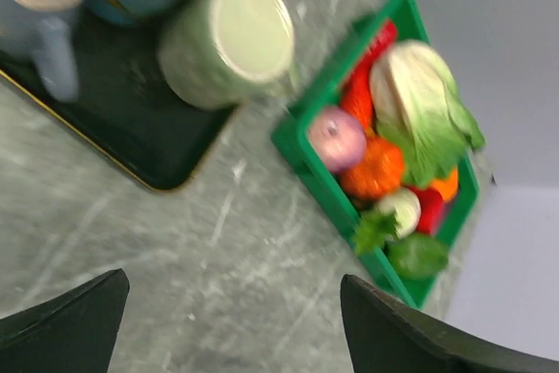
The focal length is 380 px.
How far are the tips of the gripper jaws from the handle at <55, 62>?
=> Roughly 7.3 in.
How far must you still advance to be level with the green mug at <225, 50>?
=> Roughly 7.4 in.
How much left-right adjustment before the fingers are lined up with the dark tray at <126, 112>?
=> 3.9 in left.
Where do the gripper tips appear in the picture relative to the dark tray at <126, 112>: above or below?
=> Below.
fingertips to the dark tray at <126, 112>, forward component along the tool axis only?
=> Roughly 8.0 in.
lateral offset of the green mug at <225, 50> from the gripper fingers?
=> 0.5 in left.
